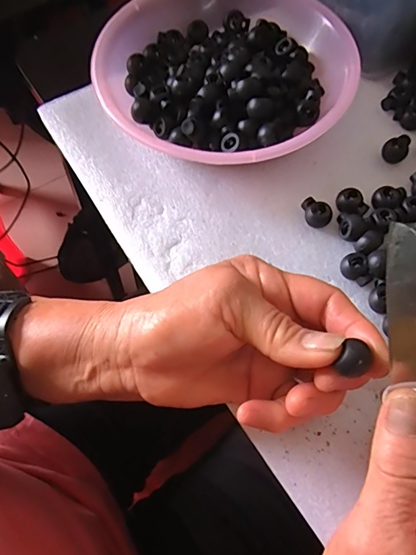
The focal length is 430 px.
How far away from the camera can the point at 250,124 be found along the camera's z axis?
31.5cm

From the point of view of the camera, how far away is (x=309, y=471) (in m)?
0.235

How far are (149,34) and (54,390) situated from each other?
29.7 cm

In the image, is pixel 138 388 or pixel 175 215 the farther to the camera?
pixel 175 215

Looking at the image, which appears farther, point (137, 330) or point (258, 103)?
point (258, 103)

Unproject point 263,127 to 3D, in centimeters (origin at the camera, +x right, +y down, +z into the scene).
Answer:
(3.8, -10.2, 31.1)

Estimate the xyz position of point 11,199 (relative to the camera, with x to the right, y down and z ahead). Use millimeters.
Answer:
(-566, -223, 1230)

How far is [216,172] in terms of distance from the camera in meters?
0.334

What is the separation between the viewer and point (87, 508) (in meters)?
0.335

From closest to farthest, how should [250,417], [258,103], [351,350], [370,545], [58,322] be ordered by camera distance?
[370,545] < [351,350] < [250,417] < [58,322] < [258,103]

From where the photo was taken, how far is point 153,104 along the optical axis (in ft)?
1.087

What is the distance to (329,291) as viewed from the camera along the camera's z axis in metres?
0.221

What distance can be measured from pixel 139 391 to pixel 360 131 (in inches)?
10.43

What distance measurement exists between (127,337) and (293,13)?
312mm

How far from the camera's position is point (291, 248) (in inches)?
11.92

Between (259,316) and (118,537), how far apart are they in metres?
0.254

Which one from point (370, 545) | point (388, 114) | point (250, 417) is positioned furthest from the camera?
point (388, 114)

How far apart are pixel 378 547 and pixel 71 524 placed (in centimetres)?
23.6

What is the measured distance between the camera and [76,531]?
298mm

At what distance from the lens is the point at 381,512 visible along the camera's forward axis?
0.163 metres

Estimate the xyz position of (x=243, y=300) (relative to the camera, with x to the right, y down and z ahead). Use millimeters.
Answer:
(17, 11, 207)

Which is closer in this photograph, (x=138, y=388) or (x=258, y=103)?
(x=138, y=388)

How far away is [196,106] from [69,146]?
103mm
